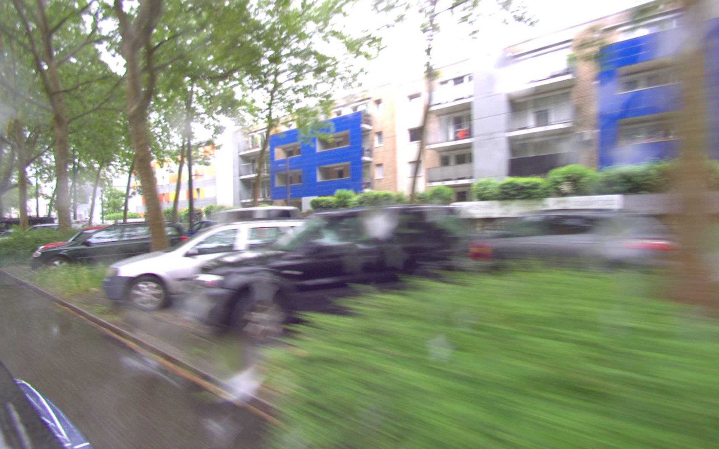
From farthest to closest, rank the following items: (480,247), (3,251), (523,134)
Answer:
(523,134) → (3,251) → (480,247)

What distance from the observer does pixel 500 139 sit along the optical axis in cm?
2503

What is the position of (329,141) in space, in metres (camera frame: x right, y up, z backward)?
(-2.70, 7.45, -35.06)

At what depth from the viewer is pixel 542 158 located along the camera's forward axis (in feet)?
76.7

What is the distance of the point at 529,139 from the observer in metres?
25.5

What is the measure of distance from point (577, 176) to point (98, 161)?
5201 cm

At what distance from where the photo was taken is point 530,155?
23.9 metres

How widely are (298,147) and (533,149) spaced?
872 inches

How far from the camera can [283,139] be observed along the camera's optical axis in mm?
40916

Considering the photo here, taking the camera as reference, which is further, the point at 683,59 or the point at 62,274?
the point at 62,274

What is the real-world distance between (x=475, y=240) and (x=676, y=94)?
279 cm

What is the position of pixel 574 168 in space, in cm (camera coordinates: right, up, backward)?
(1097, 278, -1956)

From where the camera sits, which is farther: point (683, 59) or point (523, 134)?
point (523, 134)

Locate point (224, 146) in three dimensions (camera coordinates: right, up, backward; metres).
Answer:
(-18.57, 10.41, -51.97)

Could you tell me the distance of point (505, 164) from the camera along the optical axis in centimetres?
2486

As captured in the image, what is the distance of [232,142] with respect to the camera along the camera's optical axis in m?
52.9

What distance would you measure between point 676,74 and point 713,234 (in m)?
1.42

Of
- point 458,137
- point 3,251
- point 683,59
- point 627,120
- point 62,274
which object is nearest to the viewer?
point 683,59

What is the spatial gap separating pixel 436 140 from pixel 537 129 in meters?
6.97

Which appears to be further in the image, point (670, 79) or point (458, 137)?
point (458, 137)

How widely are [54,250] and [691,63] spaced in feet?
38.4

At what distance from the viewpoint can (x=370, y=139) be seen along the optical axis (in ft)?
111

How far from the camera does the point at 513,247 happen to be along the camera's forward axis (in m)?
7.55
